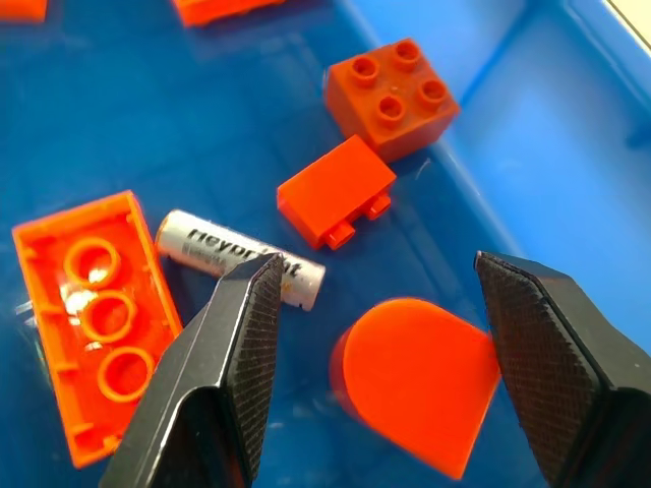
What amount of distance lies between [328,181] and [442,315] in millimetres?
50

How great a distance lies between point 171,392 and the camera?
59 millimetres

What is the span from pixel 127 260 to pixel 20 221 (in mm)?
36

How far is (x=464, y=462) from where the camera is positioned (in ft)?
0.282

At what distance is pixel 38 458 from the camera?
0.314 feet

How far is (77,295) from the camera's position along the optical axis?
10.0 cm

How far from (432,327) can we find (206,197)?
75 millimetres

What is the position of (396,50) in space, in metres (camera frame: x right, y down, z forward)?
(0.023, -0.059, 0.122)

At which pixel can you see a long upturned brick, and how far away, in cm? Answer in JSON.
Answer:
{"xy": [91, 324], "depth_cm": 9.7}

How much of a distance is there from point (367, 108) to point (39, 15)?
0.116m

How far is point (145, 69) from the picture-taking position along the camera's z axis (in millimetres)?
133

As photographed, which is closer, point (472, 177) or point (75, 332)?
point (75, 332)

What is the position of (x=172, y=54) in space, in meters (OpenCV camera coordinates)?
(-0.051, -0.065, 0.136)

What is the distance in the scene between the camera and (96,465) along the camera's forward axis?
0.097 metres

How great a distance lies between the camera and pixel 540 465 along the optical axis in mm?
72

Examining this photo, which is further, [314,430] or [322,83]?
[322,83]

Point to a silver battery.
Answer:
(239, 257)

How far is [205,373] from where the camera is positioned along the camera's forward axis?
0.061m

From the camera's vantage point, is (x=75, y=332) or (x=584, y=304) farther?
(x=75, y=332)
